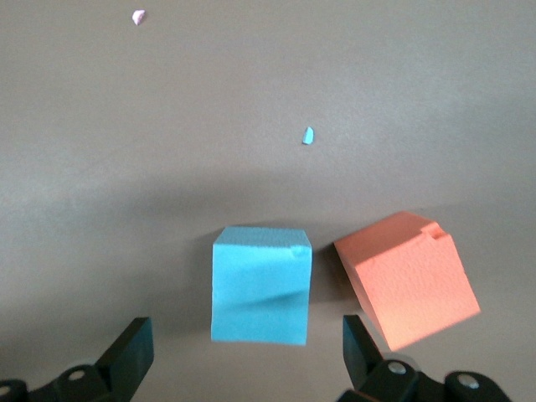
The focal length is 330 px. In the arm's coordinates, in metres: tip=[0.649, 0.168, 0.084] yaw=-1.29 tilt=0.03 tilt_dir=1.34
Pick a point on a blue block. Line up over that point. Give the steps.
Blue block: pixel (260, 286)
Where the gripper would land: (253, 293)
Gap right in the image ≈ 0.005 m
Gap up in the image ≈ 0.005 m
Image right, in the arm's axes = (cos(yaw), sin(yaw)) = (cos(-1.29), sin(-1.29)) = (0.277, -0.961)
Image up, in the arm's axes = (-sin(yaw), cos(yaw)) = (0.961, 0.277)
Move = gap right · image right + gap up · image up = 0.005 · (0.277, -0.961) + 0.005 · (0.961, 0.277) = (0.006, -0.003) m
Target = tip + move = (0.649, 0.168) + (0.006, -0.003) = (0.655, 0.165) m
Distance to move = √(0.006² + (-0.003)²) = 0.007 m
Lined up to begin with (within 0.02 m)? 0.007 < 0.02, so yes
